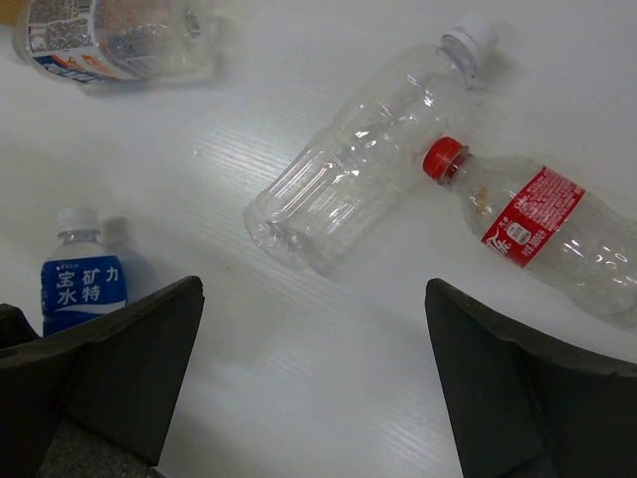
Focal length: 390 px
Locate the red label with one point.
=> (532, 229)
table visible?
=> yes
